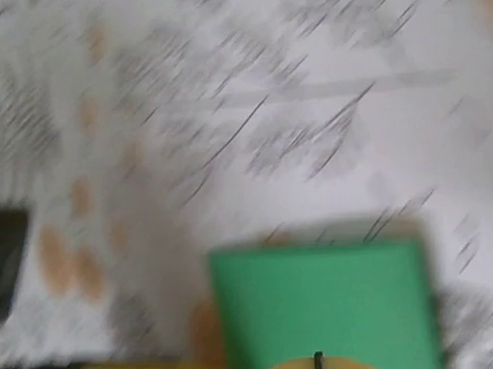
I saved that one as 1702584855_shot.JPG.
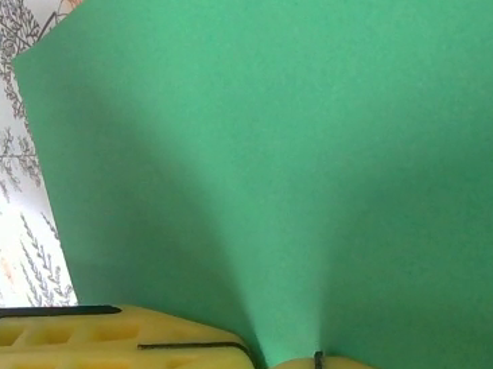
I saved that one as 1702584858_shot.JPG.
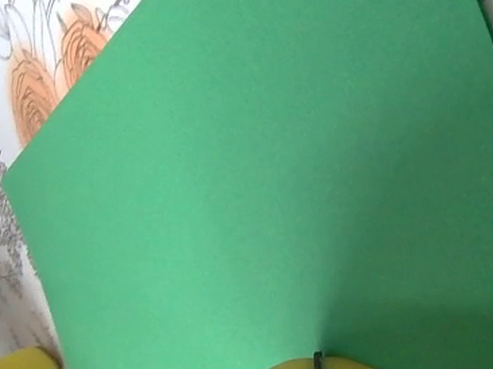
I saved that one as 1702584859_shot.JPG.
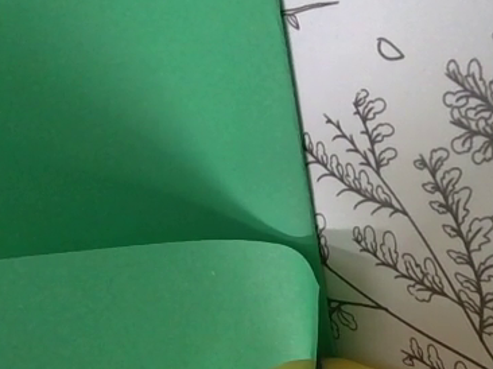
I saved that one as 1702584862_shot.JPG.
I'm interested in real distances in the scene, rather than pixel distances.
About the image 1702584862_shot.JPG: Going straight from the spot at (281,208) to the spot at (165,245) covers 2.7 centimetres.
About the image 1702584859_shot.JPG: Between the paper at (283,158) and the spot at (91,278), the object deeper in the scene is the spot at (91,278).
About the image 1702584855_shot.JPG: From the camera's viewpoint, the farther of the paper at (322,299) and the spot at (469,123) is the paper at (322,299).
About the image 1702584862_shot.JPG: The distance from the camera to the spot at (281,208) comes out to 8.9 centimetres.
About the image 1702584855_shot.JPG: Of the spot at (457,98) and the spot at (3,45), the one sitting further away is the spot at (3,45).
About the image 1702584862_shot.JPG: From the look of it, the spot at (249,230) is 9.4 centimetres from the camera.
